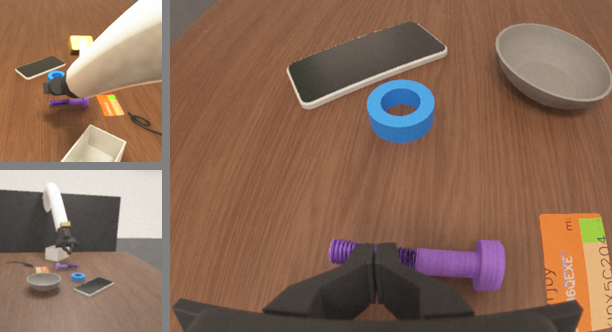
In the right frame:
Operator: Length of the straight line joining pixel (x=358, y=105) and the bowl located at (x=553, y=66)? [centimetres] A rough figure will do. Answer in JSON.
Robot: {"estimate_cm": 21}
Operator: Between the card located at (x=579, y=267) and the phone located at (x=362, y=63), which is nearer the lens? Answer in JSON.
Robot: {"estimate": "card"}
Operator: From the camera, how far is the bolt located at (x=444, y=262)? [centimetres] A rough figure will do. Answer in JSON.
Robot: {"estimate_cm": 16}
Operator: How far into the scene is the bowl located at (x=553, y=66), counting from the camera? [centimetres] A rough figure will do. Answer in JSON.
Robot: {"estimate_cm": 27}
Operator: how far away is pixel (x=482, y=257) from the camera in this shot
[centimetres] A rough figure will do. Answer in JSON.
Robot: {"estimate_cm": 15}
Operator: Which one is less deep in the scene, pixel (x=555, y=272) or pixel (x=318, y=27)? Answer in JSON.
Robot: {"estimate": "pixel (x=555, y=272)"}
